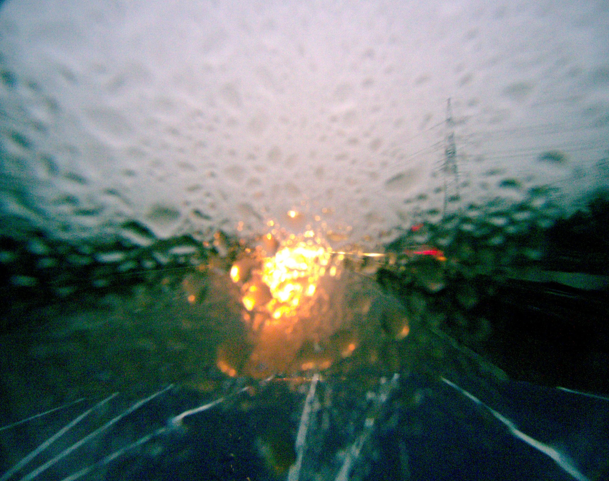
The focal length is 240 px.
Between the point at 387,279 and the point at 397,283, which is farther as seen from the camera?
the point at 387,279

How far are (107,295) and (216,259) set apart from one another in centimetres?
3333

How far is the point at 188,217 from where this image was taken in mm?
40010

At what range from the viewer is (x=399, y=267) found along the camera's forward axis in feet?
36.7

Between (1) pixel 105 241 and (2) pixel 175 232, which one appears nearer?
(1) pixel 105 241

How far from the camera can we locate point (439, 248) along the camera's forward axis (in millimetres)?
23598

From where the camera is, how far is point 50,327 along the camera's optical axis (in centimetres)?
625

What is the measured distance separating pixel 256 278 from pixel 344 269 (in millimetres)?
7342

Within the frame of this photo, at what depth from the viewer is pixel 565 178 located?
121ft

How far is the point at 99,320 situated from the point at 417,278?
9.83 m

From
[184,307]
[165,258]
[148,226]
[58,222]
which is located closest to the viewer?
[184,307]

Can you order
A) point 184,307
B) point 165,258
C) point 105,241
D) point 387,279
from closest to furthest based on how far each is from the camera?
point 184,307 < point 387,279 < point 105,241 < point 165,258

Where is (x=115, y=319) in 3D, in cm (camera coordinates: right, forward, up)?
(-517, 678, -219)

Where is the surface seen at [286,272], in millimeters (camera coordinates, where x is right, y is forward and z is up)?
(-1361, 19492, -2629)

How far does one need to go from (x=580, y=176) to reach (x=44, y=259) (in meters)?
72.2

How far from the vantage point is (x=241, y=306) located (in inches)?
302

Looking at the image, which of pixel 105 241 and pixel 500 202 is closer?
pixel 105 241

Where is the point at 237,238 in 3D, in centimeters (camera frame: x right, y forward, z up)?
(-1619, 5972, 35)

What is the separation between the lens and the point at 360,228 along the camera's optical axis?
394cm

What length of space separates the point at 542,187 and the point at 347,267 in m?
61.1

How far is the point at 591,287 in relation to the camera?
304cm

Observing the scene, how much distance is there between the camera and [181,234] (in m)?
36.8

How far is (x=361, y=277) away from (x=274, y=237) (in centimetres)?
800
